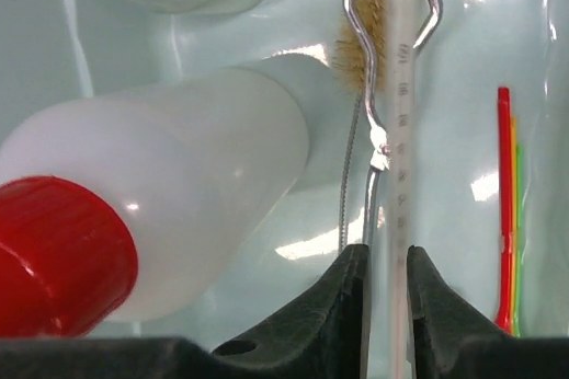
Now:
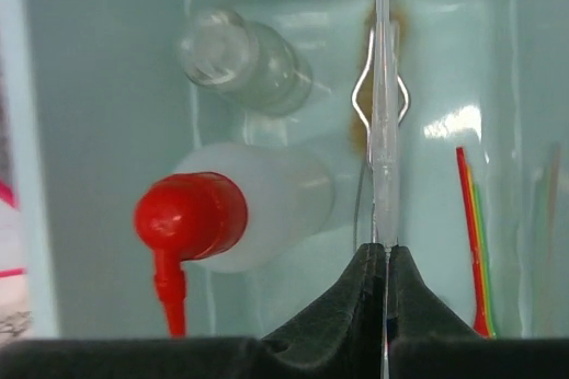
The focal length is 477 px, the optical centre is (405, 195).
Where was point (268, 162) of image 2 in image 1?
[188, 130]
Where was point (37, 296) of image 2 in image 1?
out of view
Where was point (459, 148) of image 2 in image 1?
[504, 88]
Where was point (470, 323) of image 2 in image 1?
[489, 320]
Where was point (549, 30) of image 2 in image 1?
out of view
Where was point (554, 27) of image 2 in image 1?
out of view
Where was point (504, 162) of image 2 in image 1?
out of view
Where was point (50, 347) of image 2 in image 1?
on the gripper
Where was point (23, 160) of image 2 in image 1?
out of view
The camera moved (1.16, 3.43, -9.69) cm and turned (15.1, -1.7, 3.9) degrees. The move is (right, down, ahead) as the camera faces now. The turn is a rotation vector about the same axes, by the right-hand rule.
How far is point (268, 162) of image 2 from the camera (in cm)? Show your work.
Match in image 1: (188, 130)
Lens distortion: small
Corrected for the turn = (188, 130) rotated by (-15.1, 1.7, -3.9) degrees = (205, 271)
Parallax in y = 271 - 162 = 109 px
Pixels from centre = 271 - 195 = 76 px
Depth = (focal length × move down - pixels from centre × move ahead) / parallax = (477 × 3.43 - 76 × (-9.69)) / 109 = (1636.11 - (-736.44)) / 109 = 2372.55 / 109 = 21.8 cm
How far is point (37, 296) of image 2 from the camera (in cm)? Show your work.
Match in image 1: out of view, so can't triangulate
Depth ≈ 17.1 cm
